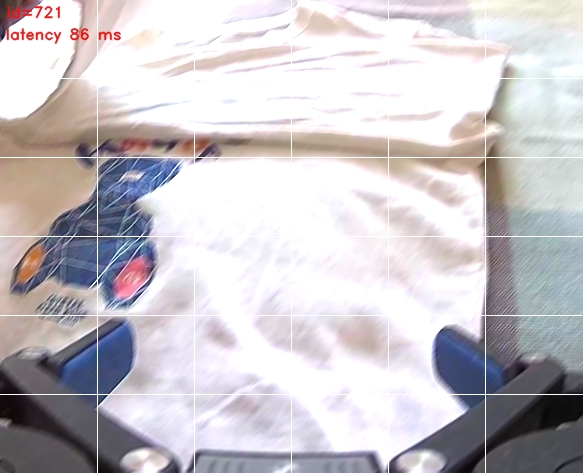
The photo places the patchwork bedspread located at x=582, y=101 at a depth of 0.286m.
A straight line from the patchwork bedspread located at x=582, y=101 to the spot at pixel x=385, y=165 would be 0.173m long.
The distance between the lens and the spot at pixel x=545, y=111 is 0.282m.
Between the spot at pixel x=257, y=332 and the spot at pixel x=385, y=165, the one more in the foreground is the spot at pixel x=257, y=332.
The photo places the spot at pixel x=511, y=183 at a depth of 0.246m.
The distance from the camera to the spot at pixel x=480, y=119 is 0.250m.
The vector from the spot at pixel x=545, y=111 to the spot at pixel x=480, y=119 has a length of 0.075m.
